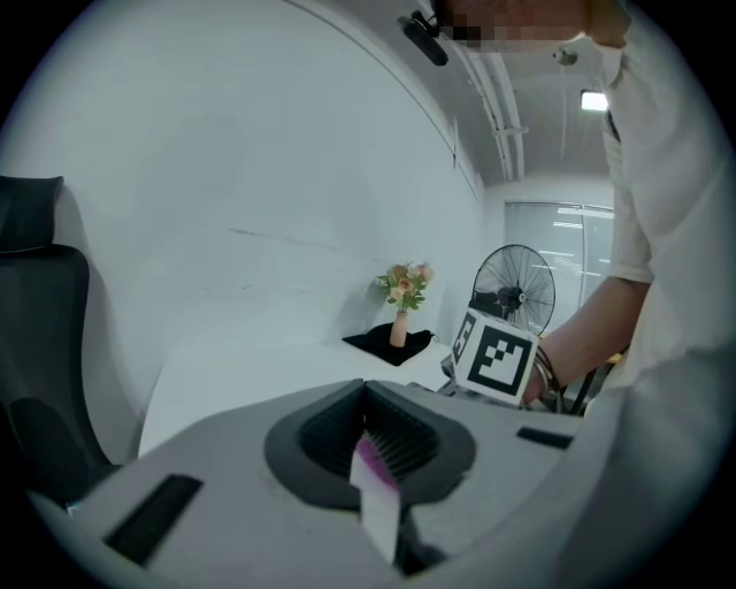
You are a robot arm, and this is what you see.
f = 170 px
Measured in 3D, the distance from the spot at pixel (227, 198) to the spot at pixel (475, 238) is 90in.
From where the picture was taken, the spot at pixel (406, 425) is about 3in away.
The spot at pixel (475, 238) is more remote from the camera than the spot at pixel (227, 198) by 61in.
The Euclidean distance from the spot at pixel (291, 250) to the spot at pixel (493, 329) measures 19in.
